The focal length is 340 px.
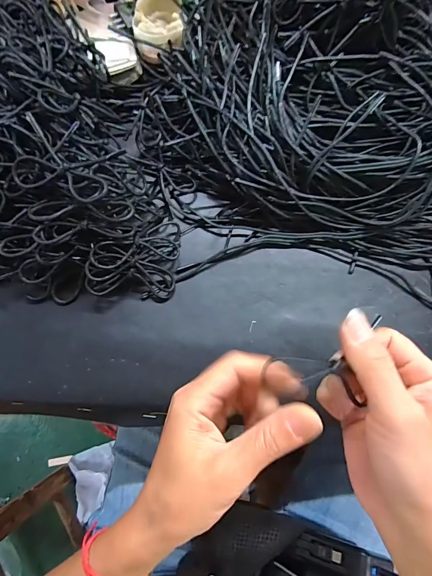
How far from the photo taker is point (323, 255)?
1.012 feet

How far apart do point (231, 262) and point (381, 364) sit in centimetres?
15.4

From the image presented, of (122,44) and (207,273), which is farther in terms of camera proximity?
(122,44)

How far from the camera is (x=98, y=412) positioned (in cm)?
26.3

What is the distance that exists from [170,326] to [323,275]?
5.52 inches

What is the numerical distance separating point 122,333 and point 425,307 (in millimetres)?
260

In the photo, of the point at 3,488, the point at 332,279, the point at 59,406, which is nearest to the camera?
the point at 59,406

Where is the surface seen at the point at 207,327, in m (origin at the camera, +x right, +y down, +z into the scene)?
(-0.008, 0.034, 0.284)

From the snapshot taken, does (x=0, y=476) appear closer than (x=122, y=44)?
No

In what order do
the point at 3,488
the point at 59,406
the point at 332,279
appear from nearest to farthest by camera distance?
the point at 59,406 → the point at 332,279 → the point at 3,488

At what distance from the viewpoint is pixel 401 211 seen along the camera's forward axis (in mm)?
295

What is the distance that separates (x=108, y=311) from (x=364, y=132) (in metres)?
0.27

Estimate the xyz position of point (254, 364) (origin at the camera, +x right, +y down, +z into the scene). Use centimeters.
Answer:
(2.2, 4.4, 19.2)

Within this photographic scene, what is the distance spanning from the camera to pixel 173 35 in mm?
315

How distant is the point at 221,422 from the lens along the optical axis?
23.4 centimetres

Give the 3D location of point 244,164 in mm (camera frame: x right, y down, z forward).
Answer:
(23, -101, 288)

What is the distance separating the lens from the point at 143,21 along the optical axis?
0.32 metres

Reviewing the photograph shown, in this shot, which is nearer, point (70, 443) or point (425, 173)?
point (425, 173)

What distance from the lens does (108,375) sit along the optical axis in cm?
26.6

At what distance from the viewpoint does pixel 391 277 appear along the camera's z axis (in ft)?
1.00

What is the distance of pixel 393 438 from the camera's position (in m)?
0.16

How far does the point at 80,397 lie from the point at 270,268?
190 millimetres

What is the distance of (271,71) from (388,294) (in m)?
0.21
